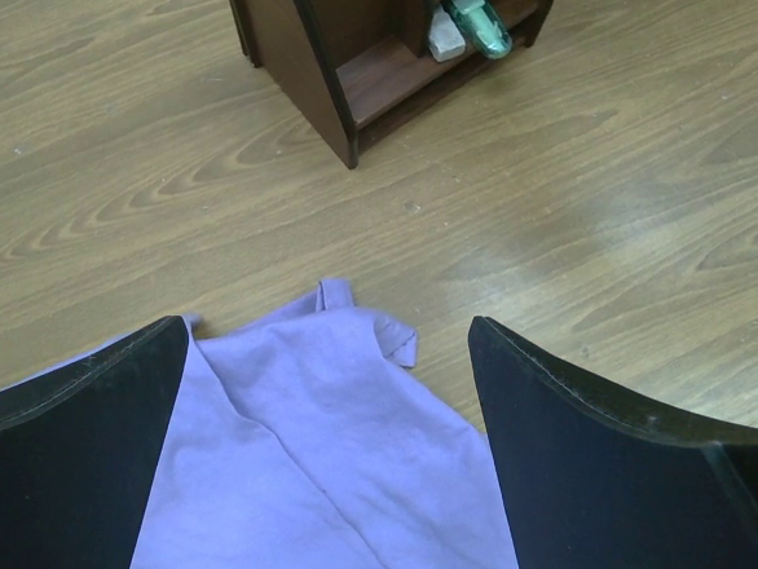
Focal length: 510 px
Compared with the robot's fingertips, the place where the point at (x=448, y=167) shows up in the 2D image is higher.
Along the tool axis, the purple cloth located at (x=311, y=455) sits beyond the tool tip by 2.7 cm.
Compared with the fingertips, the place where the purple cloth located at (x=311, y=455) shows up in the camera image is lower.
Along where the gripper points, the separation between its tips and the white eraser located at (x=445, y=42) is 25.1 cm.
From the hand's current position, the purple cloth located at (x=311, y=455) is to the left.
